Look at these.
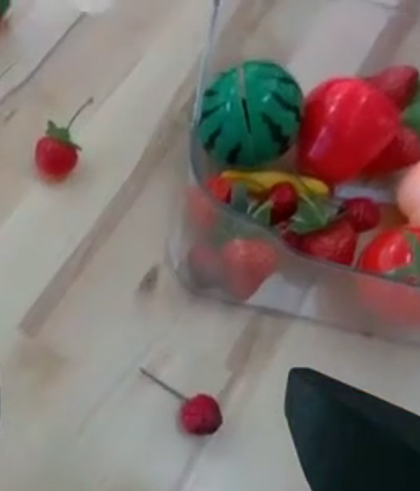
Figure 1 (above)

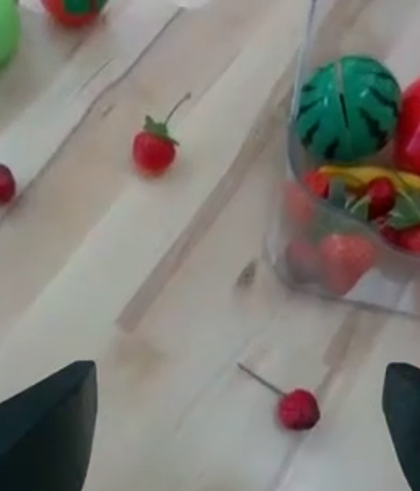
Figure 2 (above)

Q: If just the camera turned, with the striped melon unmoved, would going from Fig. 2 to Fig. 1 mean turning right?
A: yes
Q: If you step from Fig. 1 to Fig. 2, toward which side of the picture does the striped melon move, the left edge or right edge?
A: right edge
